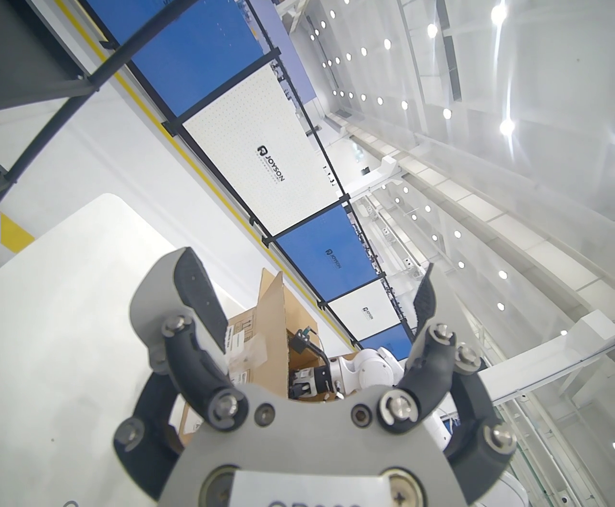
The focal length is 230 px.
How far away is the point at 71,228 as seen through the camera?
37.2cm

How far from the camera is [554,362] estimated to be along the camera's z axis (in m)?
3.780

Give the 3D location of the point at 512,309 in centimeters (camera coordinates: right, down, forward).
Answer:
(497.8, 139.3, 543.5)

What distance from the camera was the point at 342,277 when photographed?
140.13 inches

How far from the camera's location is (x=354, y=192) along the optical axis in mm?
7179

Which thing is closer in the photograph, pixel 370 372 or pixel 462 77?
pixel 370 372

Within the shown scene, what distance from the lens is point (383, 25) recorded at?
16.997 feet

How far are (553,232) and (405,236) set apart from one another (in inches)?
149.75

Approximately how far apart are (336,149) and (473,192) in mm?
4599

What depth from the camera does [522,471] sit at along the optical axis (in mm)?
4825

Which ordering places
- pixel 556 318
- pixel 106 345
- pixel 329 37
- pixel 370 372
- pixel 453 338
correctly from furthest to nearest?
pixel 329 37
pixel 556 318
pixel 370 372
pixel 106 345
pixel 453 338

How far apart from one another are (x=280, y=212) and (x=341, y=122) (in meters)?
7.117

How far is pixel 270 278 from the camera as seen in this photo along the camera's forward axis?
59.7 cm

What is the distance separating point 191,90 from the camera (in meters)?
1.926

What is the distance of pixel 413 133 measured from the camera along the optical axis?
653.7 centimetres

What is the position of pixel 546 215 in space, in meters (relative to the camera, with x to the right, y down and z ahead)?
(4.531, -0.747, 4.140)

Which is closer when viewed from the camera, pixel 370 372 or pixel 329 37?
pixel 370 372

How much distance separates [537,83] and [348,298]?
4493mm

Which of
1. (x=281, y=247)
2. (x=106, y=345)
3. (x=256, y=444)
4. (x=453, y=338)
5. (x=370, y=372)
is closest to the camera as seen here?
(x=256, y=444)

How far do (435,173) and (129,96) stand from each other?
6.862 meters

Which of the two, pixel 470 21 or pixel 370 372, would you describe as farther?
pixel 470 21

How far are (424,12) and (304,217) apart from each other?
4.975m

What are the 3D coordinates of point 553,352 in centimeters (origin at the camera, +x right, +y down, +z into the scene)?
(448.6, 183.3, 387.5)
